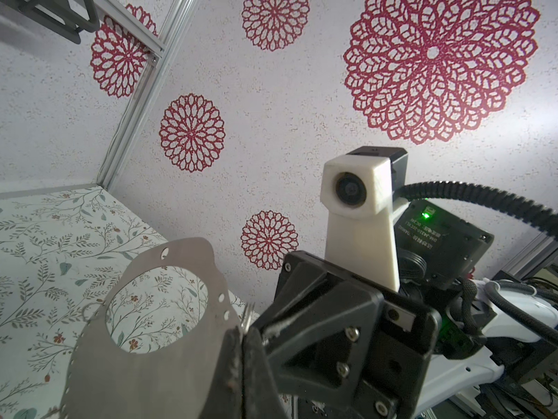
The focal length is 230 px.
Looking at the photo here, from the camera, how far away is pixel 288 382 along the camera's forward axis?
122mm

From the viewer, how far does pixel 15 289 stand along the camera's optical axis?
294mm

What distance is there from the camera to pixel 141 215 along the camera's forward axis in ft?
2.335

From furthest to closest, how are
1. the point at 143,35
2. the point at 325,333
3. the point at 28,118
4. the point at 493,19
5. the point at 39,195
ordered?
the point at 493,19, the point at 143,35, the point at 39,195, the point at 28,118, the point at 325,333

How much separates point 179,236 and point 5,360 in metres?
0.489

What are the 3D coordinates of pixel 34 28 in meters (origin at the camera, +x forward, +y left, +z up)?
(0.339, 0.421, 0.295)

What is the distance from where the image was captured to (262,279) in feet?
2.360

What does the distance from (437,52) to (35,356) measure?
909 mm

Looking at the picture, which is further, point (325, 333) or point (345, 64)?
point (345, 64)

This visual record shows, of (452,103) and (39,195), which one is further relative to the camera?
(452,103)

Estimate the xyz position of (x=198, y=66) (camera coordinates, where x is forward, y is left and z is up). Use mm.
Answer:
(630, 228, 378)

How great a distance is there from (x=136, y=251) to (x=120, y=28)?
48.9cm

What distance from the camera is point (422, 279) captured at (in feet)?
0.681

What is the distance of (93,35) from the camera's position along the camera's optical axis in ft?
1.433

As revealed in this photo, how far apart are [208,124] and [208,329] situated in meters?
0.640

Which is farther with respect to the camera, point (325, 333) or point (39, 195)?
point (39, 195)

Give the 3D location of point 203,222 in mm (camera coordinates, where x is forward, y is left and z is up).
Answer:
(705, 242, -39)

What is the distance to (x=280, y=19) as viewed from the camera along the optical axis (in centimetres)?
59.9

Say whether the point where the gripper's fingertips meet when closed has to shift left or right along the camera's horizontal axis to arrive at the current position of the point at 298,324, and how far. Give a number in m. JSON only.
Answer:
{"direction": "right", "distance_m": 0.025}

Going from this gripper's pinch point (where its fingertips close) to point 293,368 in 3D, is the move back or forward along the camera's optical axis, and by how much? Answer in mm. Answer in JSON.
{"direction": "forward", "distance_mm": 40}

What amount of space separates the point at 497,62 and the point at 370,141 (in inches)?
11.09

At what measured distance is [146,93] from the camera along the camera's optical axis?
631 millimetres

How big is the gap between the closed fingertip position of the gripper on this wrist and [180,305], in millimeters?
475

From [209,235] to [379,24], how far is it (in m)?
0.671

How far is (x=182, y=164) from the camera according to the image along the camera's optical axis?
26.71 inches

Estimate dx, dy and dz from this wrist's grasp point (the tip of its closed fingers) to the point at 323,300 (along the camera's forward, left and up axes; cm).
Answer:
(4.7, -4.0, 0.1)

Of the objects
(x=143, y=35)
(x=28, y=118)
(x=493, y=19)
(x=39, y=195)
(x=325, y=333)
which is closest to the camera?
(x=325, y=333)
